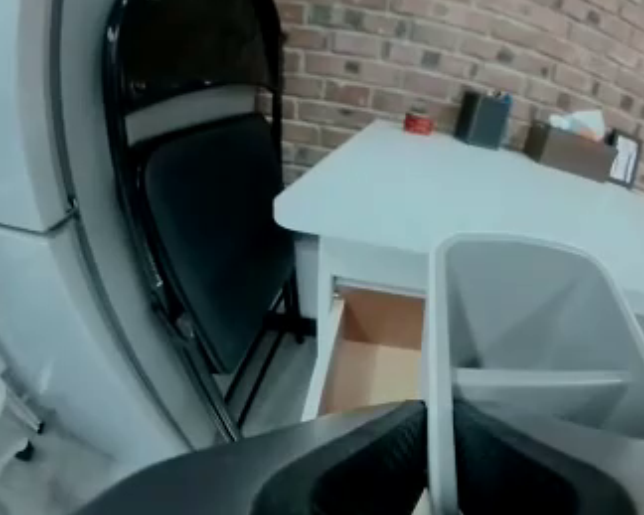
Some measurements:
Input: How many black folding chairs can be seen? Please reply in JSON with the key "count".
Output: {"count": 1}
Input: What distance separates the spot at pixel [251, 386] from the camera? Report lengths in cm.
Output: 79.2
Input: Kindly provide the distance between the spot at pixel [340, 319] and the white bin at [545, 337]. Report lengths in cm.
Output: 23.5
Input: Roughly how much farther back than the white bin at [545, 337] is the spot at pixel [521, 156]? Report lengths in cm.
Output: 44.7
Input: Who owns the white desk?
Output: Can't tell from the photo.
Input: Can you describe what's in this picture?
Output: A gripper holds a grey plastic bin near a white desk with an open drawer, with a black folding chair to the left and a brick-patterned wall behind.
